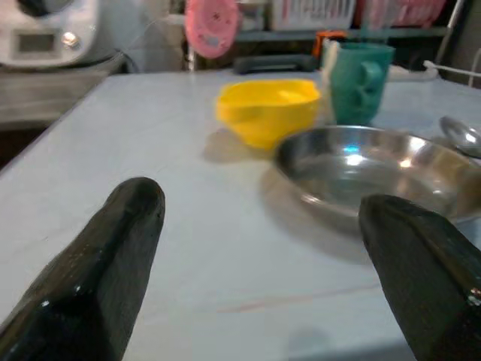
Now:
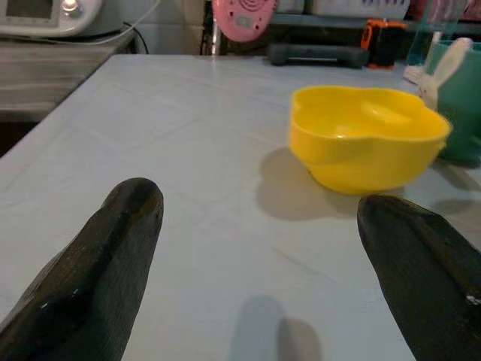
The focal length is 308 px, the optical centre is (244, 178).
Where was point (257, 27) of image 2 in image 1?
[222, 45]
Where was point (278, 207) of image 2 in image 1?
[214, 159]
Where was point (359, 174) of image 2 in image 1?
[261, 131]
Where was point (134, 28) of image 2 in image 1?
[124, 53]
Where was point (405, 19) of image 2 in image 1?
[351, 28]
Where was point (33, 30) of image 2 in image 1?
[40, 62]
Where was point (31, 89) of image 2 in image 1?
[43, 105]
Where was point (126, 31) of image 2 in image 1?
[117, 57]
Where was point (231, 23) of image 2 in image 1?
[201, 44]
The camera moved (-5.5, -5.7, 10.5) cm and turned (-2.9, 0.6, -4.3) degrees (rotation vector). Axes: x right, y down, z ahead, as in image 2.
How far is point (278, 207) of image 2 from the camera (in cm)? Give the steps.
In image 1: (214, 159)
Lens distortion: small
With the camera's turn undone = (214, 159) rotated by (2.9, -0.6, 4.3) degrees = (213, 141)
Shift in y = 141 - 207 = -66 px
Pixels from centre = 141 - 178 = -37 px
Depth = (focal length * move down - pixels from centre * move ahead) / shift = (308 * (-5.7) - (-37) * 10.5) / (-66) = (-1755.6 - (-388.5)) / (-66) = -1367.1 / (-66) = 20.7 cm
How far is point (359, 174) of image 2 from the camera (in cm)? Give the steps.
In image 1: (261, 131)
Lens distortion: small
With the camera's turn undone = (261, 131) rotated by (2.9, -0.6, 4.3) degrees = (262, 116)
Shift in x = 262 - 359 = -97 px
Pixels from centre = 262 - 244 = 18 px
Depth = (focal length * move right - pixels from centre * move ahead) / shift = (308 * (-5.5) - 18 * 10.5) / (-97) = (-1694 - 189) / (-97) = -1883 / (-97) = 19.4 cm
